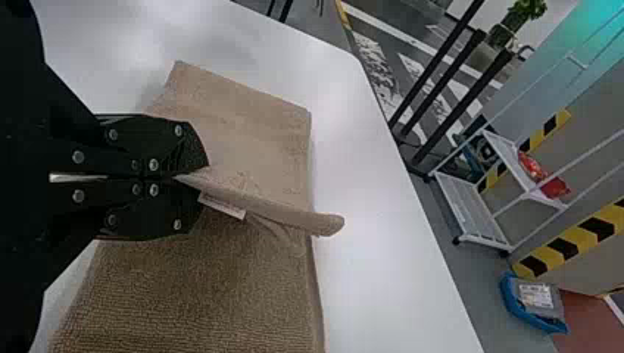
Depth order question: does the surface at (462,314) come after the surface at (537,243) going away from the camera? No.
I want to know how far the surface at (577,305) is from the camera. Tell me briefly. Looks like 1.95 metres.
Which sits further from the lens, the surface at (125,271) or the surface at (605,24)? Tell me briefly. Looks like the surface at (605,24).
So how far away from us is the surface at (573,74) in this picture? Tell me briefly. Looks like 1.86 metres.
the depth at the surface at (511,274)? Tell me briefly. About 1.74 metres from the camera.
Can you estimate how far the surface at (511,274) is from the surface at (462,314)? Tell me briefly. Just about 1.73 metres.
